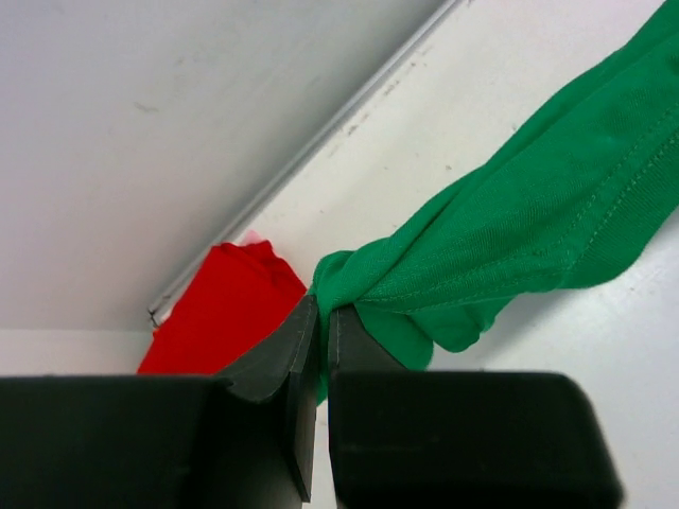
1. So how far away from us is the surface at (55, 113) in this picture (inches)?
16 inches.
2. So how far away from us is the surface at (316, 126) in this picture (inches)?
25 inches.
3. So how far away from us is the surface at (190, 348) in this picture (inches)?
20 inches.
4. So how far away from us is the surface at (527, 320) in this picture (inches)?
18 inches.
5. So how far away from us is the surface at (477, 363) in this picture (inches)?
18 inches.
